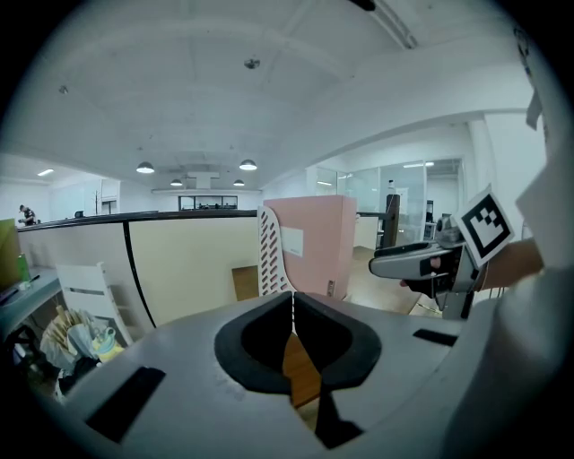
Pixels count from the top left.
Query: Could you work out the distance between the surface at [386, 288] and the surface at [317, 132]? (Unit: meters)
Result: 3.212
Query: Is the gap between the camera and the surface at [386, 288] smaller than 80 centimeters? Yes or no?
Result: yes
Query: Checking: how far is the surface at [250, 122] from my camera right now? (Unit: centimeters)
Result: 289.0
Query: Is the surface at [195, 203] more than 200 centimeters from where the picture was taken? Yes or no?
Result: yes
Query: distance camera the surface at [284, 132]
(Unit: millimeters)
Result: 3394
